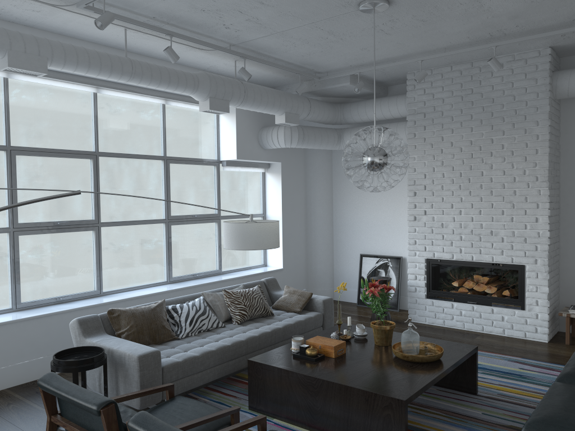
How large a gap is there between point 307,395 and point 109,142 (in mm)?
21628

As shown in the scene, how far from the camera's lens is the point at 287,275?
7.50 m

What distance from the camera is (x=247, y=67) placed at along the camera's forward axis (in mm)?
6037

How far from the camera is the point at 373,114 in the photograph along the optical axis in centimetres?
685

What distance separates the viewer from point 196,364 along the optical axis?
3955mm

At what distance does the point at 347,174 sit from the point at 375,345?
56.6 inches

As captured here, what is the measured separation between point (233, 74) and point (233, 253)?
23097mm

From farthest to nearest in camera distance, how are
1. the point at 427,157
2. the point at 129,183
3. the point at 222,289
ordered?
the point at 129,183, the point at 427,157, the point at 222,289

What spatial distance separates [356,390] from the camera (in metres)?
3.23

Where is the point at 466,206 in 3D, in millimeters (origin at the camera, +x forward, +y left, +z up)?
(5970, -2144, 111)

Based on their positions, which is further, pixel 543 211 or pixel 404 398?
pixel 543 211

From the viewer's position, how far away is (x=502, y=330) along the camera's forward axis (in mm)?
5764

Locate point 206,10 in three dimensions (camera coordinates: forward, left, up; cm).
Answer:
(419, 68, 172)

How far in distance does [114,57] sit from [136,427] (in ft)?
11.1

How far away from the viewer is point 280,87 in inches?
280

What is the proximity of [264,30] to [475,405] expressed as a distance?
3.72 meters

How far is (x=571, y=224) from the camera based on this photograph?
5.81 metres

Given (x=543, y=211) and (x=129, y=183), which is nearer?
(x=543, y=211)

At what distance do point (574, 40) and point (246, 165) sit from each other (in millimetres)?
4190

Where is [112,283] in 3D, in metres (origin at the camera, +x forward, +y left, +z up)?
(21.95, 7.71, -2.98)

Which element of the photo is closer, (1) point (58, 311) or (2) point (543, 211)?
(1) point (58, 311)

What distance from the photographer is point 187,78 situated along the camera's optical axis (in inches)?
199

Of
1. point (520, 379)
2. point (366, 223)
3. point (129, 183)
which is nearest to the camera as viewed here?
point (520, 379)
